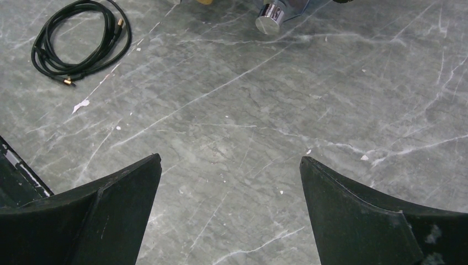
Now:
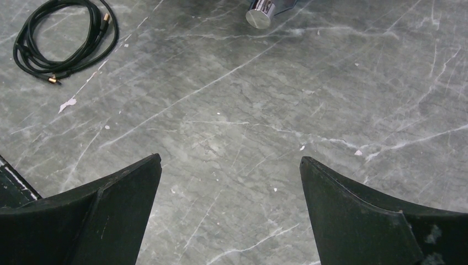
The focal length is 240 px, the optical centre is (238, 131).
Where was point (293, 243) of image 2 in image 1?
[299, 246]
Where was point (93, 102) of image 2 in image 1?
[105, 104]
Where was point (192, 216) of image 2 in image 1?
[199, 217]
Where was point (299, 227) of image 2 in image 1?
[305, 230]
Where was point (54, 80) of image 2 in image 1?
[69, 82]
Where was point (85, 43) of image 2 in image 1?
[99, 47]
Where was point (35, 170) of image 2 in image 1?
[48, 168]
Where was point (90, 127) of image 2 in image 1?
[102, 127]
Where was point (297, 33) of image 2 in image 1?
[305, 39]
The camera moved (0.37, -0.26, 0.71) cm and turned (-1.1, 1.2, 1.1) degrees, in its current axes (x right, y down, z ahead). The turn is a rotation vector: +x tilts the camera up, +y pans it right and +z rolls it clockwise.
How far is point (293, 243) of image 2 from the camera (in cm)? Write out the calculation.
Same point in image 1: (299, 246)
Lens distortion: small
Without the rotation = (299, 246) rotated by (1.1, -1.2, -1.1) degrees = (295, 239)
Parallax in y = 239 − 243 = -4 px, too small to triangulate
Depth by eye ≈ 30.1 cm
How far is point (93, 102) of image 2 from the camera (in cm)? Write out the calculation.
Same point in image 1: (105, 104)
Lens distortion: small
Without the rotation = (105, 104) rotated by (1.1, -1.2, -1.1) degrees = (97, 102)
Parallax in x = 97 − 93 = 4 px, too small to triangulate
Depth by eye ≈ 37.6 cm
